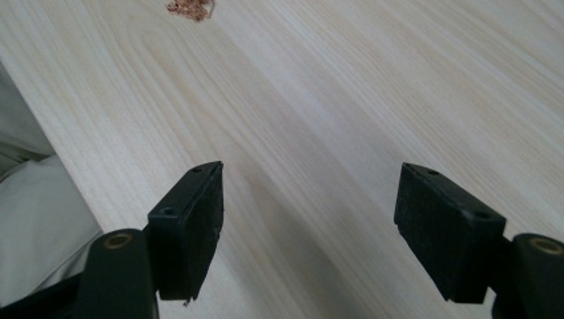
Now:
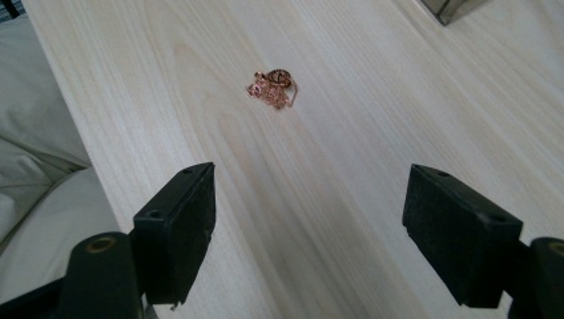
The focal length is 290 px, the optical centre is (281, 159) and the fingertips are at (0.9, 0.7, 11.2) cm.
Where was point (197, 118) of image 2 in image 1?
[121, 38]
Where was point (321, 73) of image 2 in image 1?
out of view
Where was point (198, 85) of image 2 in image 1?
[121, 9]
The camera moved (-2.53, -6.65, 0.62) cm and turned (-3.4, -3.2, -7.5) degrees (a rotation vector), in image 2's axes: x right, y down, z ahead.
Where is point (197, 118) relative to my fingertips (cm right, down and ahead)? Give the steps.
Same point in image 1: (121, 38)
Lens distortion: small
With the camera's turn undone = (121, 38) rotated by (3.4, 3.2, 7.5) degrees = (155, 2)
Disparity in y = 2 - 118 = -116 px
Pixels from centre = 2 - 159 = -157 px
Depth = (focal length * move down - pixels from centre * move ahead) / disparity = (290 * (-6.65) - (-157) * 0.62) / (-116) = (-1928.5 - (-97.34)) / (-116) = -1831.16 / (-116) = 15.8 cm
Right of the camera = (x - centre x) * depth / focal length = (197 - 281) * 15.8 / 290 = -4.6 cm
Down from the camera = (y - centre y) * depth / focal length = (118 - 159) * 15.8 / 290 = -2.2 cm
From the fingertips = (right, down, depth) - fingertips = (-4.6, -2.2, 15.8) - (0.9, 0.7, 11.2) = (-5.5, -2.9, 4.6) cm
If I closed now, would that point be between the fingertips? no
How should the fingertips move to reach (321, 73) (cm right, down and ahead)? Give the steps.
Same point in image 1: out of view, so can't triangulate
Depth: about 15.8 cm
Right of the camera = (x - centre x) * depth / focal length = (321 - 281) * 15.8 / 290 = 2.2 cm
Down from the camera = (y - centre y) * depth / focal length = (73 - 159) * 15.8 / 290 = -4.7 cm
From the fingertips = (right, down, depth) - fingertips = (2.2, -4.7, 15.8) - (0.9, 0.7, 11.2) = (1.3, -5.4, 4.6) cm
If I closed now, would that point be between the fingertips? no
